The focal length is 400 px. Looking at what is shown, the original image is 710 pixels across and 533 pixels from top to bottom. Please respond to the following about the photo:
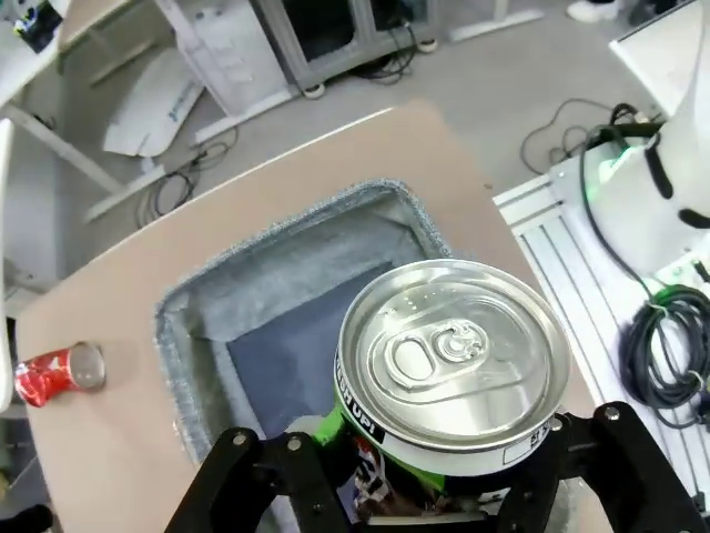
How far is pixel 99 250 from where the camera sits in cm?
147.4

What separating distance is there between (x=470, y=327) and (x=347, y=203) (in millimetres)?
201

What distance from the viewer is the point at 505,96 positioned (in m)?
1.257

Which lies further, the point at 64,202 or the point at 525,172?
the point at 64,202

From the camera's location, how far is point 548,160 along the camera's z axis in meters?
1.163

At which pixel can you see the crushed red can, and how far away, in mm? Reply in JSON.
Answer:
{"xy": [57, 372], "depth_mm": 328}

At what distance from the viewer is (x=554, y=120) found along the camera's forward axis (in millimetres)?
1198

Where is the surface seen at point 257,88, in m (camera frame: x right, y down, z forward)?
(-0.374, -0.711, 1.413)

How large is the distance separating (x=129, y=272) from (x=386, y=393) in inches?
15.30

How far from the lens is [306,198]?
375 mm

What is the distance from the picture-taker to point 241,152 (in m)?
1.453

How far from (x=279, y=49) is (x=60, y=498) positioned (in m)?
1.409

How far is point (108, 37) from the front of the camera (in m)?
1.941

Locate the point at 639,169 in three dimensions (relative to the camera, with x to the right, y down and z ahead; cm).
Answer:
(29.4, -10.7, 33.3)

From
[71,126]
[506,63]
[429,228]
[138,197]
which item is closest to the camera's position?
[429,228]

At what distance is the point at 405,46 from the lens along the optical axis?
4.354 feet

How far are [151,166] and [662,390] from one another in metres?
1.799

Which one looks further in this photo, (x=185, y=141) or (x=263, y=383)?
(x=185, y=141)
